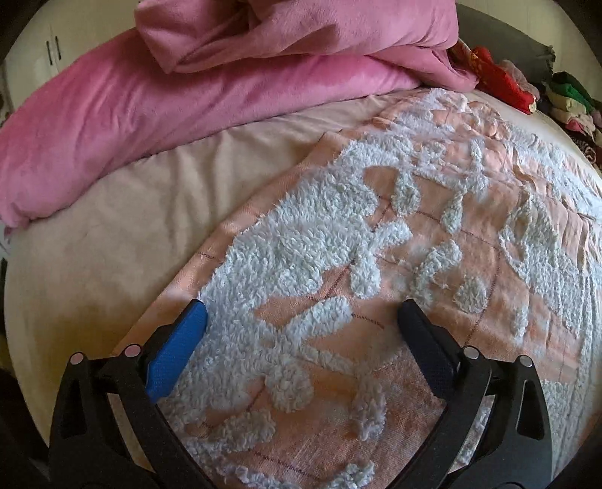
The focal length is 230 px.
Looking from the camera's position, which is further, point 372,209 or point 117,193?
point 117,193

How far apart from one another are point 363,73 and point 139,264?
34.2 cm

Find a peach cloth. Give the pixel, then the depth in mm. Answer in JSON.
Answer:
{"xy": [472, 327], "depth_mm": 72}

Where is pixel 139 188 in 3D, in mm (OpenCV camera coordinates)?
(-133, -43, 154)

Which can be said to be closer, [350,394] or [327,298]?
[350,394]

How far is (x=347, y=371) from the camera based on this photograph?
71 mm

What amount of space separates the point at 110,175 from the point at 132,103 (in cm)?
8.5

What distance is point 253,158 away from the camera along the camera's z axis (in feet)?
0.512

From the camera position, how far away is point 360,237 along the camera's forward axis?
0.332 ft

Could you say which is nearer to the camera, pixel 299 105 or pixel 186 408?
pixel 186 408

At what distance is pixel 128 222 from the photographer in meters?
0.129

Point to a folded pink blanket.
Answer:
(301, 29)

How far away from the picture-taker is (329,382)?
0.228ft

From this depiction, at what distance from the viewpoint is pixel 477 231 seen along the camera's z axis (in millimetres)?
92

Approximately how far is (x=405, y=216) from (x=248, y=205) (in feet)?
0.256

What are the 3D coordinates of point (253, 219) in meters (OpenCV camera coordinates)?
(-0.024, -0.010, 0.111)

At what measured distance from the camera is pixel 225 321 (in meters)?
0.084

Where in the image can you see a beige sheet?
(94,245)

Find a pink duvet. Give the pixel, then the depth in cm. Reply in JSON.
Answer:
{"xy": [150, 112], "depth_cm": 15.1}

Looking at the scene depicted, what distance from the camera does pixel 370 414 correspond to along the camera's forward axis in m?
0.060

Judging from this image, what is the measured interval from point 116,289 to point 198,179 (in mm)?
93
